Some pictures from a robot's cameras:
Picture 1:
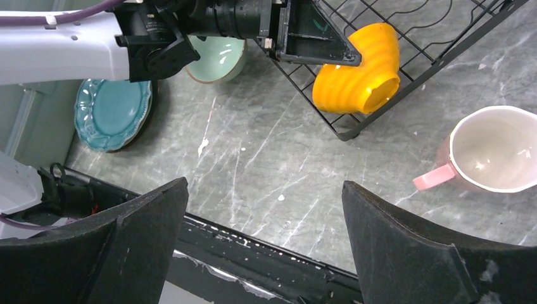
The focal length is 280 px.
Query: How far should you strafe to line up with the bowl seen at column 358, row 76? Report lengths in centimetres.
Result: 9.7 centimeters right
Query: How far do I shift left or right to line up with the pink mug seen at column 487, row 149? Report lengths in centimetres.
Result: 26.9 centimeters right
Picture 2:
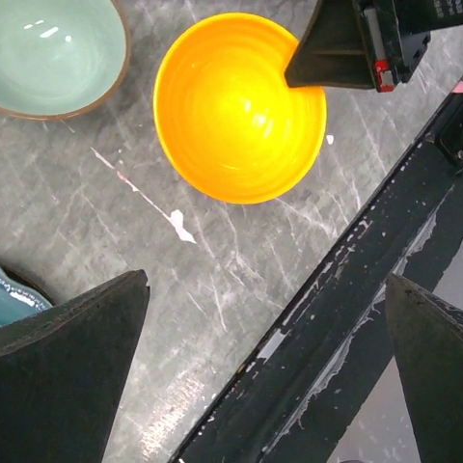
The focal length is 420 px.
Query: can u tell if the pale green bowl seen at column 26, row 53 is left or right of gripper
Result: Left
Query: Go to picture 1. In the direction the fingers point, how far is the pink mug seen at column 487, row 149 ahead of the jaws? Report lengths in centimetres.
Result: Roughly 13.7 centimeters
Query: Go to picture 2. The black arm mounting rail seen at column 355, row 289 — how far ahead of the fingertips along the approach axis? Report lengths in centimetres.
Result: Roughly 14.1 centimeters
